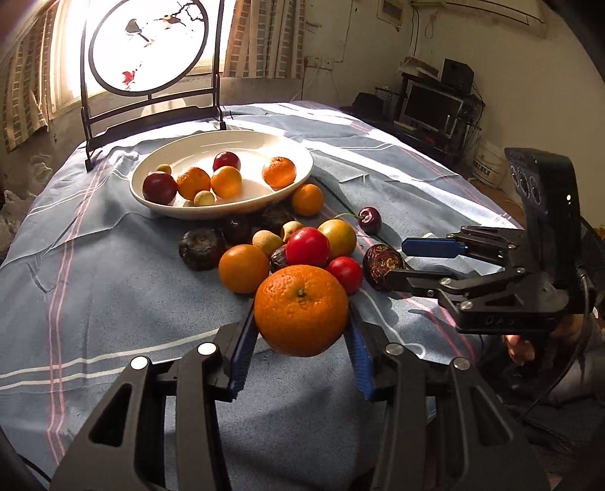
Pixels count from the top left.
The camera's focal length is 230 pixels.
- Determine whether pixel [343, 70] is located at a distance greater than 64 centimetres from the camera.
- Yes.
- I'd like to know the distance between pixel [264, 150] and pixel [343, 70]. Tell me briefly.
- About 134.8 centimetres apart.
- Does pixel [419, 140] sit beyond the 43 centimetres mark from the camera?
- Yes.
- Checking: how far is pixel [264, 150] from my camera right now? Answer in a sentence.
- I'd say 36.9 centimetres.
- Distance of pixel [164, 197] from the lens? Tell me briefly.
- 21.5 centimetres from the camera.
